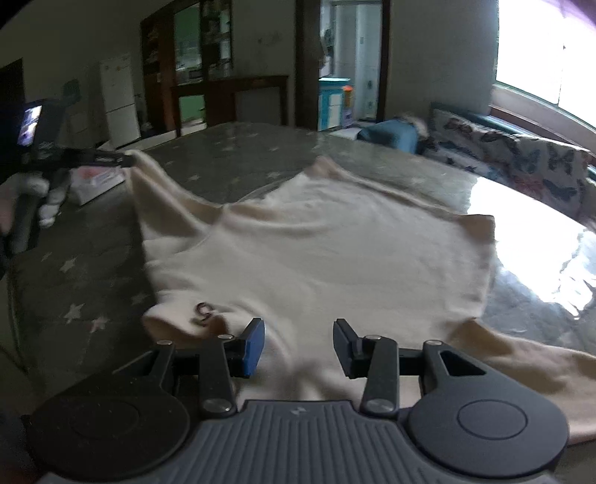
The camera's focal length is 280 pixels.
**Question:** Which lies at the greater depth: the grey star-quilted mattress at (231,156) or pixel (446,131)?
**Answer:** Pixel (446,131) sits farther back.

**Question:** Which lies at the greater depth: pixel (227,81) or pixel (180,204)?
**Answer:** Pixel (227,81) sits farther back.

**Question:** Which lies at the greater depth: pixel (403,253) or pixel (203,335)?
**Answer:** Pixel (403,253) sits farther back.

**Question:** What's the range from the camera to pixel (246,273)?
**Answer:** Roughly 0.235 m.

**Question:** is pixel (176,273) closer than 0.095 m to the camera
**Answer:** no

